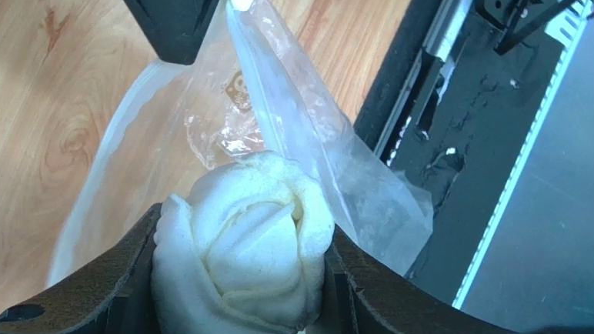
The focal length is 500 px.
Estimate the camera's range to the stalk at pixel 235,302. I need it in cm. Looks like 10.5cm.
